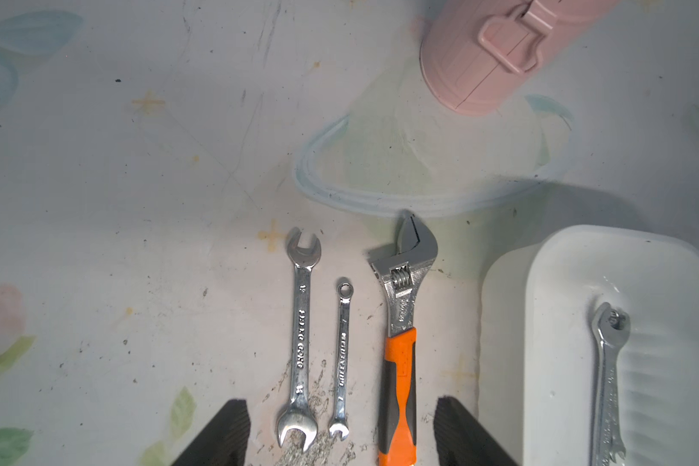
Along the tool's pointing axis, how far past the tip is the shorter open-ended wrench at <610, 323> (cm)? 13.7cm
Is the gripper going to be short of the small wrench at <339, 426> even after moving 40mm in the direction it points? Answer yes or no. yes
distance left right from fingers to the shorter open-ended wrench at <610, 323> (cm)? right by 24.6cm
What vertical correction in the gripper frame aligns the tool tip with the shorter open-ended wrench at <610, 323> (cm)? down by 9.8cm
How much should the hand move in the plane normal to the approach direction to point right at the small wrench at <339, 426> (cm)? left by 0.2cm, then down by 13.2cm
